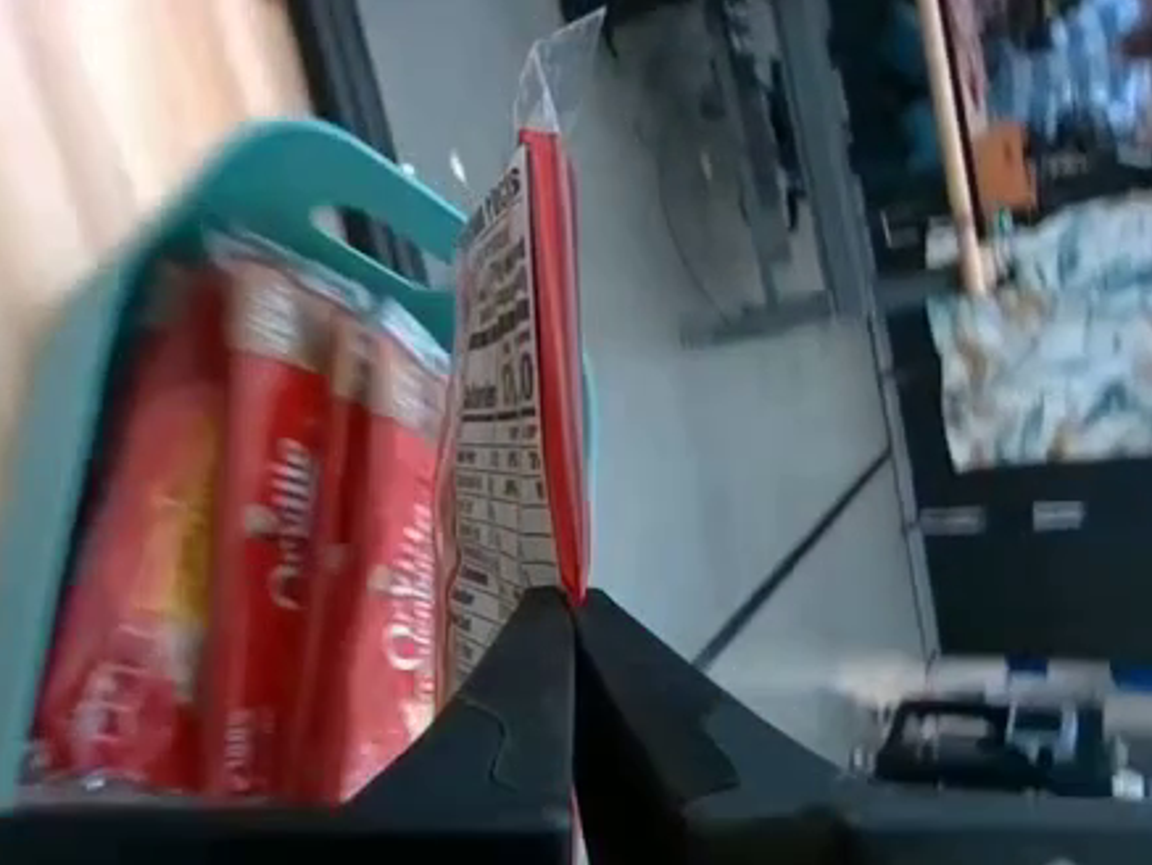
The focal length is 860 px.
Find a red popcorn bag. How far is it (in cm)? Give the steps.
Location: (114, 710)
Opposite edges: (112, 784), (149, 326)
Span in the image = √((149 - 112)² + (784 - 326)²) = 459 px
Real span ≈ 13.3 cm
Distance from the camera = focal length · real span / span in the image = 860 · 13.3 / 459 = 24.9 cm
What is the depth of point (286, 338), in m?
0.276
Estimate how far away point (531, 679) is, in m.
0.079
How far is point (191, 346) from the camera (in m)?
0.266
